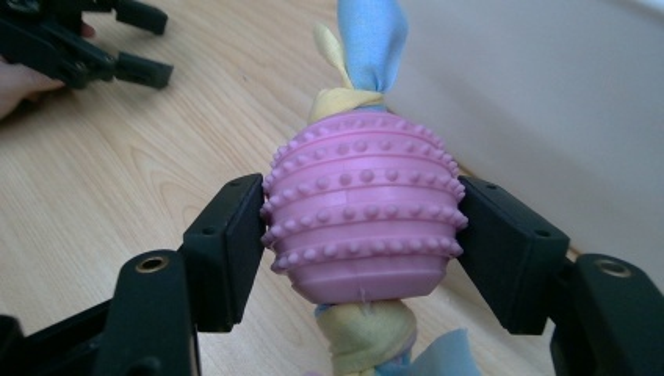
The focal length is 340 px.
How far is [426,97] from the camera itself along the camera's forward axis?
20.7 cm

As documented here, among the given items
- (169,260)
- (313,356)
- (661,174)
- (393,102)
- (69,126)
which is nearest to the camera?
(169,260)

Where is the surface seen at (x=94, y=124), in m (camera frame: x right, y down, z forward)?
(-0.200, -0.053, 0.286)

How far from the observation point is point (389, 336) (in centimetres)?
7.8

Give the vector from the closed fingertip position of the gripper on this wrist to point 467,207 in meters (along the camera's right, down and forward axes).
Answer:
(0.028, -0.001, -0.019)

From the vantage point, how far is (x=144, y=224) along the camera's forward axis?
242 millimetres

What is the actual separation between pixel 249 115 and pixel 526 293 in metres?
0.244

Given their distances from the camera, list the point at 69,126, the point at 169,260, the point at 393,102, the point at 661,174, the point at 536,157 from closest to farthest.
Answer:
the point at 169,260 < the point at 661,174 < the point at 536,157 < the point at 393,102 < the point at 69,126

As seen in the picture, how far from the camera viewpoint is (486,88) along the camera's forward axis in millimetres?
166

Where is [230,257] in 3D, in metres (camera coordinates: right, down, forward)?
(-0.021, 0.015, 0.073)

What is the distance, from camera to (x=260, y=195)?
9.5 cm

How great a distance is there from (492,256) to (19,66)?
0.336 meters

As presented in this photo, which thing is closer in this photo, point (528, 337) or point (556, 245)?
point (556, 245)

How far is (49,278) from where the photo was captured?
23.1cm

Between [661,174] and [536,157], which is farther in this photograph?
[536,157]

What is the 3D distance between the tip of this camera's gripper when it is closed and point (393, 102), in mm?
147

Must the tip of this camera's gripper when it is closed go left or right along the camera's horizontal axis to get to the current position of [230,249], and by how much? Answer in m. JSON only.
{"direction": "left", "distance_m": 0.030}

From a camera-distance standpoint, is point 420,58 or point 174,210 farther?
point 174,210

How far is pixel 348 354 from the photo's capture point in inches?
3.17

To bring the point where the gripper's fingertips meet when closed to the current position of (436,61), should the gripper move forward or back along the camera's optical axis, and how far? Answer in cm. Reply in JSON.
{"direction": "forward", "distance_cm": 6.8}

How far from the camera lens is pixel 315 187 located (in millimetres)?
79

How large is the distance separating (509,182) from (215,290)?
0.612ft

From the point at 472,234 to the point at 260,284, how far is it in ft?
0.521

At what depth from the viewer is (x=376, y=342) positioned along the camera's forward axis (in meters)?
0.078

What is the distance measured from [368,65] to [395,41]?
0.013 meters

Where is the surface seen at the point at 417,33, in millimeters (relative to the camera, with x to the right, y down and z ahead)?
(45, -80, 176)

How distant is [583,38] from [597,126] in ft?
0.128
